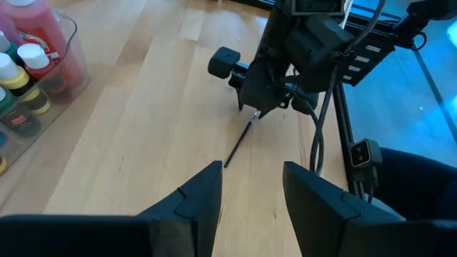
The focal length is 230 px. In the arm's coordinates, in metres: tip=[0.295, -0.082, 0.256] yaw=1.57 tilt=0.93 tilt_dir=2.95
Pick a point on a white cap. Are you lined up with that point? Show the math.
White cap: pixel (31, 52)
Where the gripper would land, going straight down: (193, 240)
Error right in the image ≈ -0.242 m
Error up in the image ≈ 0.209 m
Image right, in the arm's axes = (cos(yaw), sin(yaw)) = (cos(1.57), sin(1.57)) = (0.001, 1.000)
Image up, in the arm's axes = (-sin(yaw), cos(yaw)) = (-1.000, 0.001)
Move = error right · image right + error up · image up = -0.242 · (0.001, 1.000) + 0.209 · (-1.000, 0.001) = (-0.209, -0.242) m
New position = tip + move = (0.295, -0.082) + (-0.209, -0.242) = (0.086, -0.324) m
Distance to move = √((-0.209)² + (-0.242)²) = 0.320 m
Lined up (within 0.02 m)? 0.320 ≥ 0.02, so no
